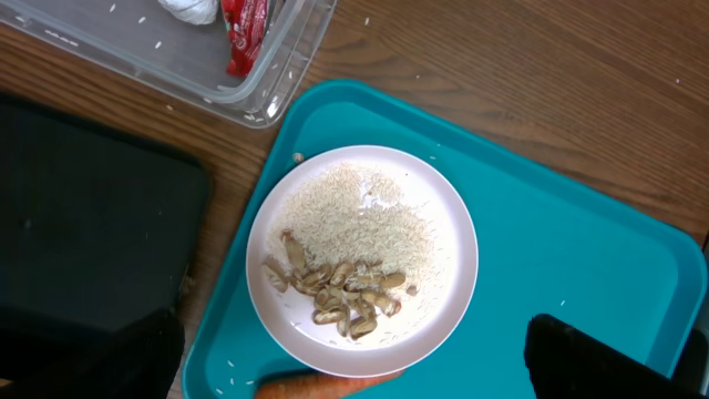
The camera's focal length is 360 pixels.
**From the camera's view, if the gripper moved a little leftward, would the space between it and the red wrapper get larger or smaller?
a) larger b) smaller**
b)

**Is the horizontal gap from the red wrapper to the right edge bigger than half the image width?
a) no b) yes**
b)

